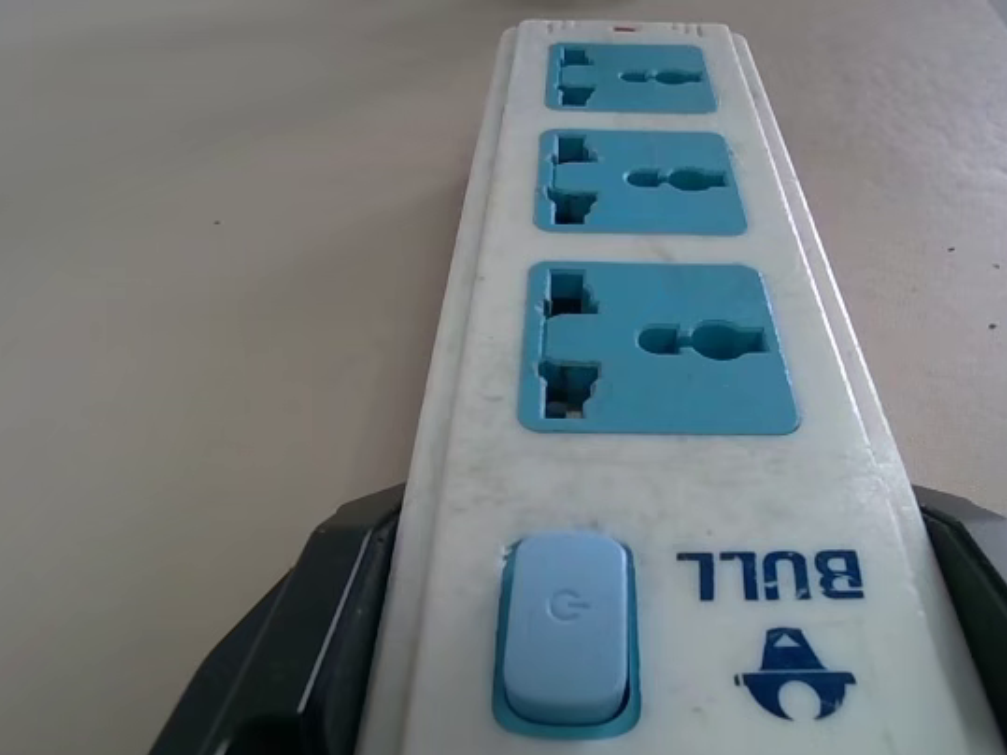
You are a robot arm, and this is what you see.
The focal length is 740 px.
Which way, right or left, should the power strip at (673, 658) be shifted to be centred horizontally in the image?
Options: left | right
left
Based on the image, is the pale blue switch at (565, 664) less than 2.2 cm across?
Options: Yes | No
Yes
